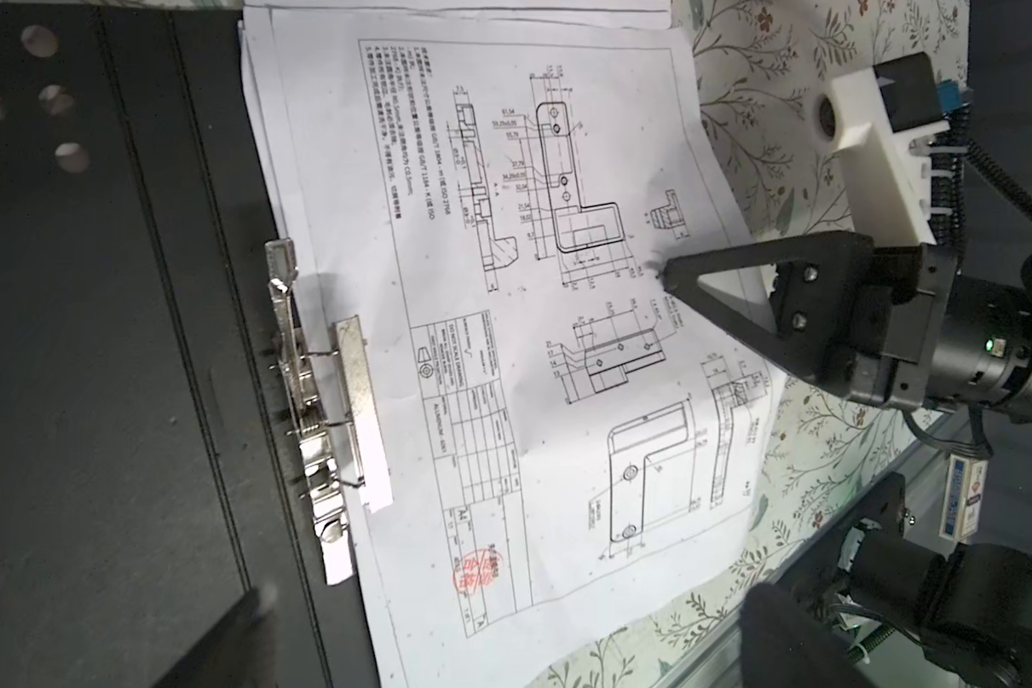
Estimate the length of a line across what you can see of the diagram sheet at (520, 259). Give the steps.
Real size: about 30.7 cm
Edges: (467, 21), (604, 633)
Size in pixels = sqrt((604 - 467)^2 + (633 - 21)^2) = 627 px
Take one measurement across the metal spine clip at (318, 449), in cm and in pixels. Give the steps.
Real size: about 12.9 cm
Edges: (283, 239), (340, 581)
Size in pixels = sqrt((340 - 283)^2 + (581 - 239)^2) = 347 px
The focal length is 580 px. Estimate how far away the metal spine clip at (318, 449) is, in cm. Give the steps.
Depth = focal length * real size / size in pixels = 580 * 12.9 / 347 = 21.6 cm
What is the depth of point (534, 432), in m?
0.269
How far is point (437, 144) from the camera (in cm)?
23.3
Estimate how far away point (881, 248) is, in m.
0.264
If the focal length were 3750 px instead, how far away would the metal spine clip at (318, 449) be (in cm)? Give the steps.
Depth = focal length * real size / size in pixels = 3750 * 12.9 / 347 = 139.4 cm
